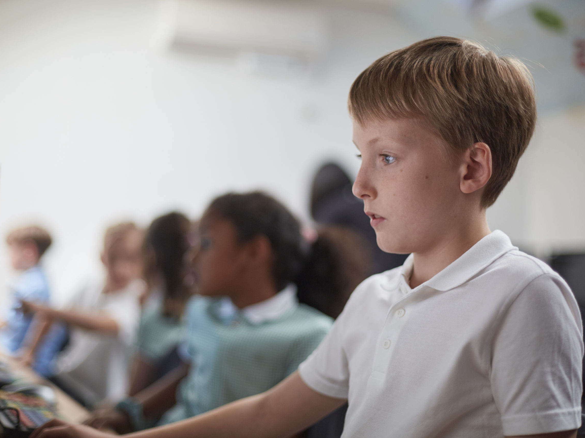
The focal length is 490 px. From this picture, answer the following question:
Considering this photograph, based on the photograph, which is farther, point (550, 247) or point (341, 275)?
point (550, 247)

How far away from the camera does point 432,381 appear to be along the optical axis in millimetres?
587

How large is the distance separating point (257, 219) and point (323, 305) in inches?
11.6

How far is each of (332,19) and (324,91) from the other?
59 cm

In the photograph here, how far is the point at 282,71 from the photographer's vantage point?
157 inches

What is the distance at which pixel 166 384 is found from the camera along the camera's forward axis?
4.84 feet

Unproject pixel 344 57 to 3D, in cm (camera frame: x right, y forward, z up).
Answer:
(44, 411, 135)

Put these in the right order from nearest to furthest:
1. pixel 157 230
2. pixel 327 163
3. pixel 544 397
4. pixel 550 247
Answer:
pixel 544 397, pixel 157 230, pixel 327 163, pixel 550 247

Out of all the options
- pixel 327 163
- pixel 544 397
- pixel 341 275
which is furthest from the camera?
pixel 327 163

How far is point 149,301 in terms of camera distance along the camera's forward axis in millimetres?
2131

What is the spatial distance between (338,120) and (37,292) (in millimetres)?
2616

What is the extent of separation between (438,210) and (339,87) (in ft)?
12.2

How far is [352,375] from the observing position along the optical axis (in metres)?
0.70

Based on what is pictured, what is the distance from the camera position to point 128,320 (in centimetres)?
221

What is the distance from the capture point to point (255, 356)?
1149 mm

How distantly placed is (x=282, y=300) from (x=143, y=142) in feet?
9.39

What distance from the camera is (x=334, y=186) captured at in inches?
90.2

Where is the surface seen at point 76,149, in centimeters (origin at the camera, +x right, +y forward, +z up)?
(-160, 364, 52)

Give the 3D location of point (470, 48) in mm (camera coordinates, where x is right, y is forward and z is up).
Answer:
(228, 630, 219)

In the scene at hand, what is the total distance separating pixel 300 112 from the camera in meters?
4.09

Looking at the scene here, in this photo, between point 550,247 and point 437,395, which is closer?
point 437,395

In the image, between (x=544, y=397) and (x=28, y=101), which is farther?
(x=28, y=101)

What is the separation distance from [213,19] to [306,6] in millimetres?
793
